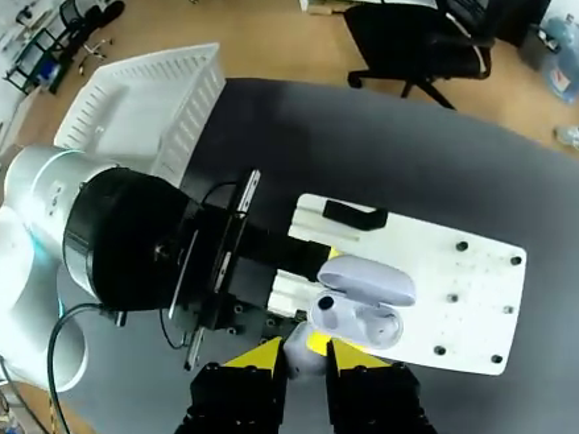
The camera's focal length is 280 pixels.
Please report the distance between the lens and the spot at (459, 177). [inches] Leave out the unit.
12.1

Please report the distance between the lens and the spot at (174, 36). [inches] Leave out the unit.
70.7

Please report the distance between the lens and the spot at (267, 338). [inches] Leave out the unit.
5.9

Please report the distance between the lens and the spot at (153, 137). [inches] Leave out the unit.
16.9

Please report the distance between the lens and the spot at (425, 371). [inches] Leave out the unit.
9.8

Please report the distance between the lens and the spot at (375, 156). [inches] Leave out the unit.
13.3

